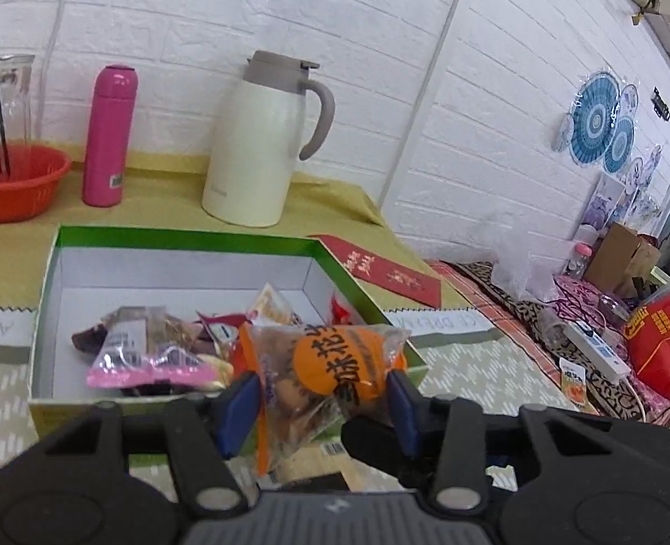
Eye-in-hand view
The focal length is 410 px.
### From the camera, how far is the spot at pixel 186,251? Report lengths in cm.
39.6

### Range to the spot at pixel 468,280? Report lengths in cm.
92.7

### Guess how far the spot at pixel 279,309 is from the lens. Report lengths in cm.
37.2

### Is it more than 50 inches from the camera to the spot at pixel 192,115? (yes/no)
No

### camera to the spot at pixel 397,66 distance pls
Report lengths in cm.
71.4

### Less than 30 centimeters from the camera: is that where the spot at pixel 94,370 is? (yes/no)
Yes

